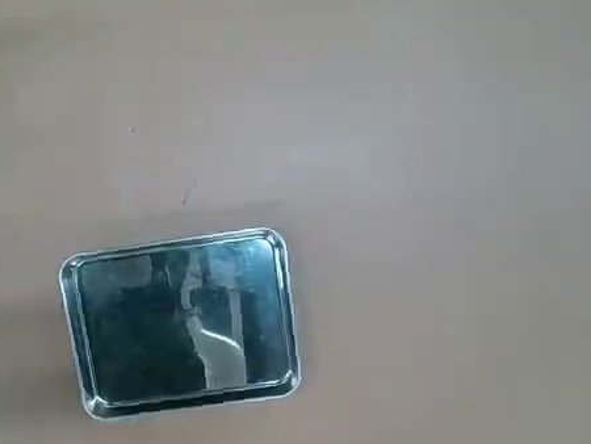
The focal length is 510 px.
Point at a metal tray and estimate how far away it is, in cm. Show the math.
Position in the image: (181, 323)
Edges: (71, 337), (292, 310)
Apparent span = √((292 − 71)² + (337 − 310)²) = 223 px
Actual span ≈ 26.7 cm
Depth = focal length × actual span ÷ apparent span = 510 × 26.7 ÷ 223 = 61.1 cm
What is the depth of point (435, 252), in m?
0.60
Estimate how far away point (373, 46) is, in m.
0.57
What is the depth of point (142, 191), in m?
0.59
